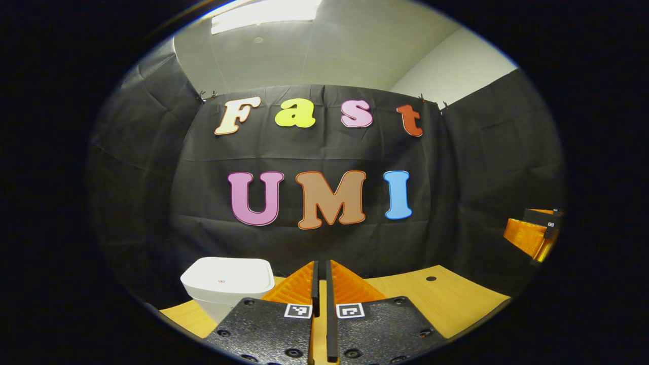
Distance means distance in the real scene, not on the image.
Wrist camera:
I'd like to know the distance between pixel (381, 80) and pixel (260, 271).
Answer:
270 centimetres.
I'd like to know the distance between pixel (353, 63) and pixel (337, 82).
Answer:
48 centimetres.
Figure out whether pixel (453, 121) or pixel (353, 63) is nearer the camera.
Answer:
Pixel (453, 121).
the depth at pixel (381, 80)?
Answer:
182 centimetres.
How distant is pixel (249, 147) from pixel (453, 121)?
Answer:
119 centimetres.
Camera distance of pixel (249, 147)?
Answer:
76 centimetres.
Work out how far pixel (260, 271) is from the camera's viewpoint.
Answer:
33 centimetres.
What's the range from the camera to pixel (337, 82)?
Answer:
202 centimetres.
